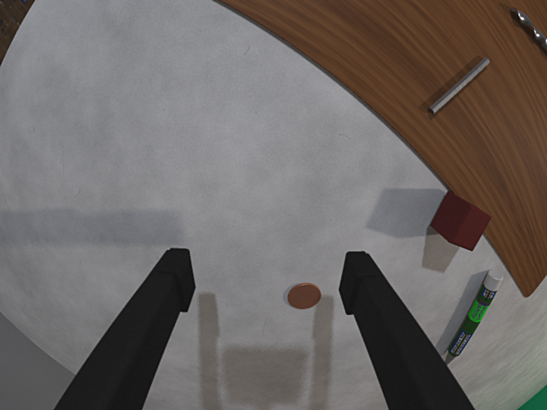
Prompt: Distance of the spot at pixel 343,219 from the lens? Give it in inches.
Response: Approximately 6 in.

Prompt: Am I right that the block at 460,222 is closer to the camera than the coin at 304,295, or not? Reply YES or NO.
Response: YES.

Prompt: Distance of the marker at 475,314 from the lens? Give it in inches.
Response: Approximately 8 in.

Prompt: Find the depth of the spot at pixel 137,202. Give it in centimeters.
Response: Approximately 15 cm.

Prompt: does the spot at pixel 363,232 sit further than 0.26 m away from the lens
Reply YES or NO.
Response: NO.

